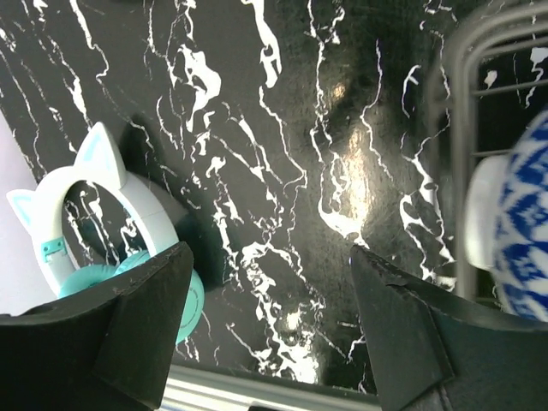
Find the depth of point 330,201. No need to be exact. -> I'd estimate 9 inches.
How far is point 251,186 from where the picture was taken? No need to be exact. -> The depth is 10 inches.
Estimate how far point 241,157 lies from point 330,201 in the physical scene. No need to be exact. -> approx 3 inches
